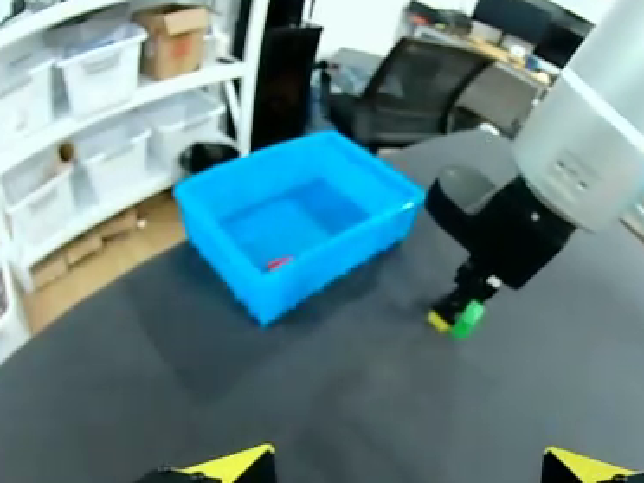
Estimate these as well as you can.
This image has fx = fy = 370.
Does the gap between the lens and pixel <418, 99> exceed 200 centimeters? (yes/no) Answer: no
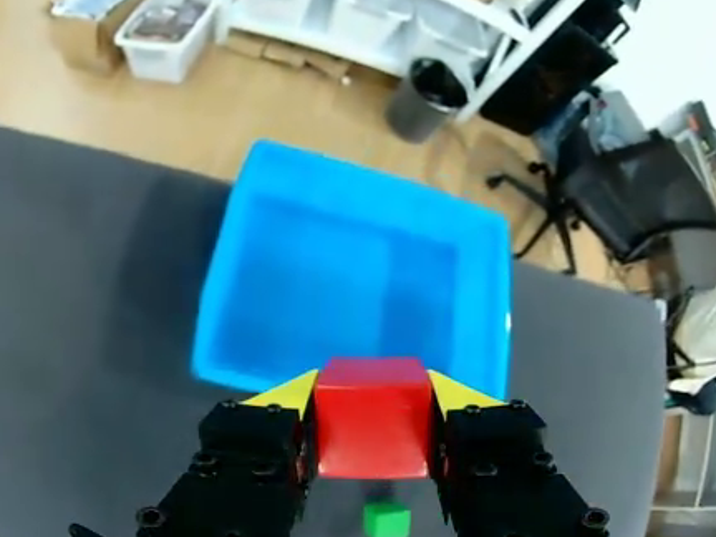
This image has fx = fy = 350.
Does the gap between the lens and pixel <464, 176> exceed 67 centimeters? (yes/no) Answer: yes
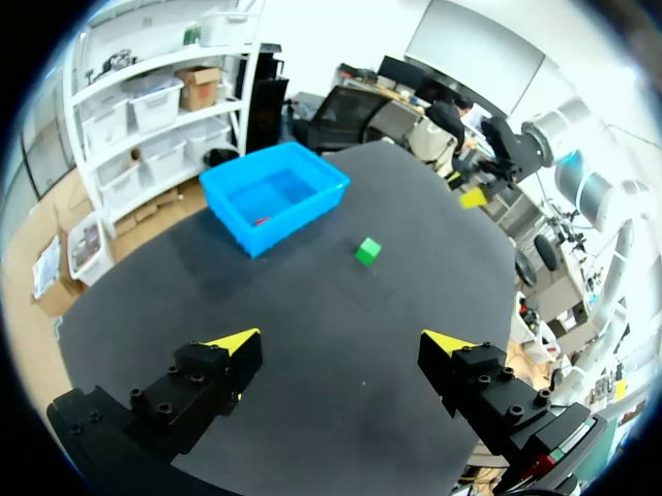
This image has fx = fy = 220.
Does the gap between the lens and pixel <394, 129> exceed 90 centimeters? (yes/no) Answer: yes
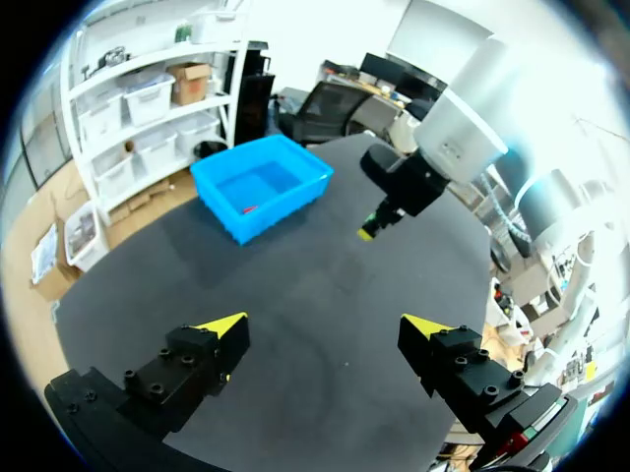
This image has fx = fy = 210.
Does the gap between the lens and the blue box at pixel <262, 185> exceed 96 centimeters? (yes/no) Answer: no
